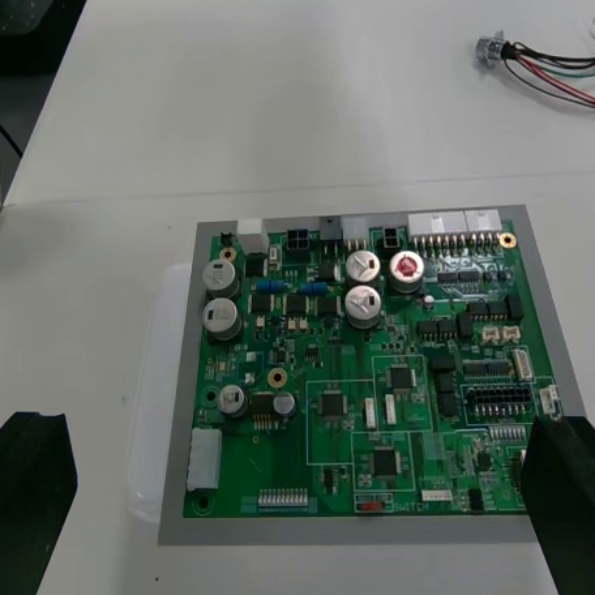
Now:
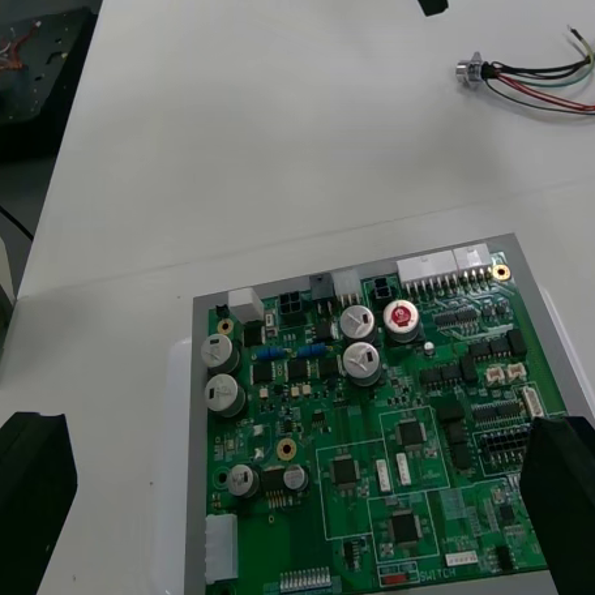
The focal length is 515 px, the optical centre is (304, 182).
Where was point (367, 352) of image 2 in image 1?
[369, 296]
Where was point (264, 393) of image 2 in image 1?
[260, 322]
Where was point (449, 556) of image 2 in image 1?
[425, 492]
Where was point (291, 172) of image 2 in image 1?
[298, 121]
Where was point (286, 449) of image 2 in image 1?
[277, 377]
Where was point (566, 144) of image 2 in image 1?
[574, 134]
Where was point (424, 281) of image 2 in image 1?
[432, 237]
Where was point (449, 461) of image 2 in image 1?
[435, 407]
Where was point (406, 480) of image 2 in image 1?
[391, 420]
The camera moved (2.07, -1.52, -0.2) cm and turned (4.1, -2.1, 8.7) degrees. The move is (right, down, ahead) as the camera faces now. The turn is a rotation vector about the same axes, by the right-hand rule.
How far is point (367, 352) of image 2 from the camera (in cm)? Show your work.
Match in image 1: (369, 296)
Lens distortion: small
With the camera's turn undone = (369, 296) rotated by (-4.1, 2.1, -8.7) degrees = (409, 323)
Shift in x = 409 - 367 = 42 px
Pixels from centre = 409 - 304 = 105 px
Depth = (focal length * move right - pixels from centre * move ahead) / shift = (515 * 2.07 - 105 * (-0.2)) / 42 = (1066.05 - (-21)) / 42 = 1087.05 / 42 = 25.9 cm
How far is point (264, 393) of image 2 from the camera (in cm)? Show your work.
Match in image 1: (260, 322)
Lens distortion: small
With the camera's turn undone = (260, 322) rotated by (-4.1, 2.1, -8.7) degrees = (303, 366)
Shift in x = 303 - 264 = 39 px
Pixels from centre = 303 - 304 = -1 px
Depth = (focal length * move right - pixels from centre * move ahead) / shift = (515 * 2.07 - (-1) * (-0.2)) / 39 = (1066.05 - 0.2) / 39 = 1065.85 / 39 = 27.3 cm
